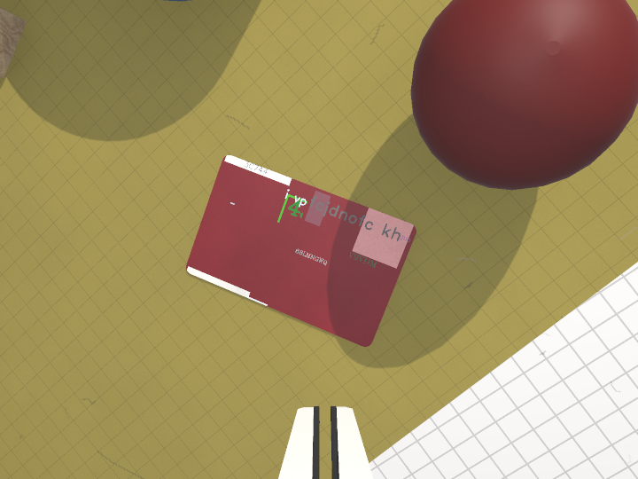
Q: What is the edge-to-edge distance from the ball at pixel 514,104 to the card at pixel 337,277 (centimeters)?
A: 3
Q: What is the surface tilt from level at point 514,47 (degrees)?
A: 13
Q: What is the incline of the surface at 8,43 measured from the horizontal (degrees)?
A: 90
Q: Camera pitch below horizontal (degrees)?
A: 80
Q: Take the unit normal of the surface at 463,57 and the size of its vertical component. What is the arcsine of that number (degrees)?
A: 54
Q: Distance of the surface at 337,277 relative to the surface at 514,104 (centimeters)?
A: 10
